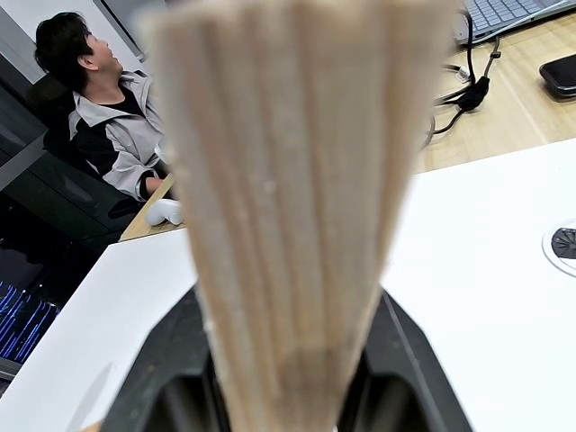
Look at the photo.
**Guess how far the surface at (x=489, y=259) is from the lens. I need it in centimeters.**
22.1 cm

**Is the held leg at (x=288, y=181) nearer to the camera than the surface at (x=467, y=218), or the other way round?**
the held leg at (x=288, y=181)

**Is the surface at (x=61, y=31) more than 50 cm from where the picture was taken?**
yep

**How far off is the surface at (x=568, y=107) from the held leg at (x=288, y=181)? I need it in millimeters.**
406 mm

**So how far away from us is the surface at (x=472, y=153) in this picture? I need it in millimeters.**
307 mm

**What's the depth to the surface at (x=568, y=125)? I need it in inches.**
10.7 in

